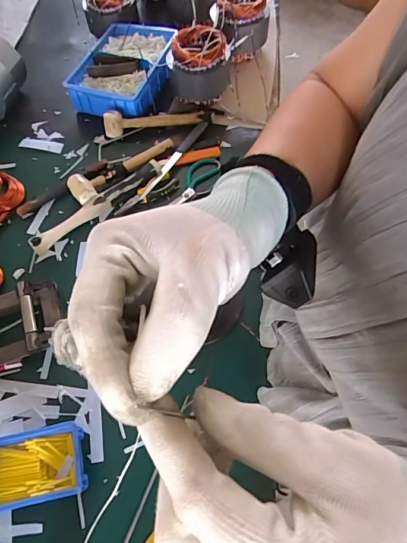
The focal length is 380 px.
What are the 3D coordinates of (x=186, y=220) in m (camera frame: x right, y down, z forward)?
(-0.009, -0.025, 0.184)

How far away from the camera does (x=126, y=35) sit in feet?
3.549

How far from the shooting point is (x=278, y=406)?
44.8cm

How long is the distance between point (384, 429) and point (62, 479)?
0.468m

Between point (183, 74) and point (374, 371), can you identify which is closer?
point (374, 371)

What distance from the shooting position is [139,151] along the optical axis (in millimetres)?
910

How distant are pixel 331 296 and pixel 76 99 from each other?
919 mm

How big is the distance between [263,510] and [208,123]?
92.1 cm

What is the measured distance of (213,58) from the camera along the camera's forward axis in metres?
0.887

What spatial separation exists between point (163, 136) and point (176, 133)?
32mm

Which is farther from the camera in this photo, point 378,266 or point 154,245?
point 378,266

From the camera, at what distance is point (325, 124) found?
0.990ft

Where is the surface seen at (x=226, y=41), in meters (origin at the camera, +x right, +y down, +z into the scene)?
(0.048, -0.535, 0.875)

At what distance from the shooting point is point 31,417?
2.055 feet

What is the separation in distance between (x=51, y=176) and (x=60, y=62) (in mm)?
537

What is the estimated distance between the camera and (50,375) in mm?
661

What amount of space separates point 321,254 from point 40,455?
517mm

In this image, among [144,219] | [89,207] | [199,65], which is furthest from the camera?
[199,65]

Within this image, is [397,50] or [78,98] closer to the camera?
[397,50]

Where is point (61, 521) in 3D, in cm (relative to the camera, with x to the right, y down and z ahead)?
(-21.6, 37.6, 56.7)

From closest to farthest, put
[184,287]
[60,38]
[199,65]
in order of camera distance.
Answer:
[184,287]
[199,65]
[60,38]

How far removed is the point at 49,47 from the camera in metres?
1.237

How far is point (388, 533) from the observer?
0.143 meters
